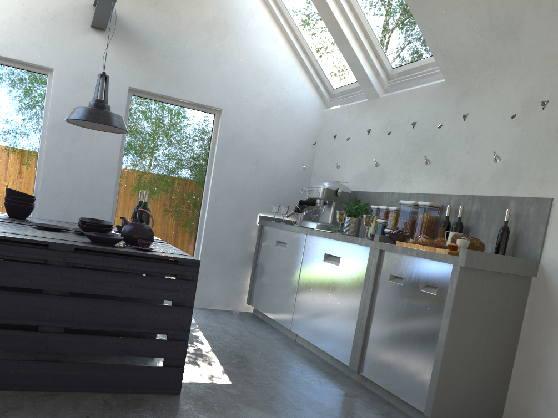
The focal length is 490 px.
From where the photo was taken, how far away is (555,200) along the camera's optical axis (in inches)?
121

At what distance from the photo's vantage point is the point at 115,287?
8.17 ft

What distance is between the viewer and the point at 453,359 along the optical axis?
9.44ft

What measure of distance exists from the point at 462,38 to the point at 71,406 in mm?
3479

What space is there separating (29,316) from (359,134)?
3.58 metres

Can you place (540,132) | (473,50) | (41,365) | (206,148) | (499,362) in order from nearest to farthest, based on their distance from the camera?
(41,365) < (499,362) < (540,132) < (473,50) < (206,148)

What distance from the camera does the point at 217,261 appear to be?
520 centimetres

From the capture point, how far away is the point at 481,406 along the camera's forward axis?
3.00 meters

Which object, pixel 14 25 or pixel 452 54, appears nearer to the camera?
pixel 452 54

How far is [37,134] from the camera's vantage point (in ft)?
14.5

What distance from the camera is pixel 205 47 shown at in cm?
503

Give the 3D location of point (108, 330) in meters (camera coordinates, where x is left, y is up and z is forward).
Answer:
(0.93, -0.66, 2.51)

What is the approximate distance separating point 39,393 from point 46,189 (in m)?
2.56

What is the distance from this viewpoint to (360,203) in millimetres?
4563

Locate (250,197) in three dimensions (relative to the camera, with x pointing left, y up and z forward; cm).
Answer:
(31, 13, 533)

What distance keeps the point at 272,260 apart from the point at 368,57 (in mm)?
2104

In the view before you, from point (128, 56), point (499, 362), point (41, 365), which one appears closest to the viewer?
point (41, 365)

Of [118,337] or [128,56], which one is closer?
[118,337]

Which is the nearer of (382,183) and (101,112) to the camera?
(101,112)

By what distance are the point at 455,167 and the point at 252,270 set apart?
7.90 ft

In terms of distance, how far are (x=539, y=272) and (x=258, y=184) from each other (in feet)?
9.72

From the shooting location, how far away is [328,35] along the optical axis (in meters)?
5.03

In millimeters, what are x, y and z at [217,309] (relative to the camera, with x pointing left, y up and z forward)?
(682, -1098, 5225)
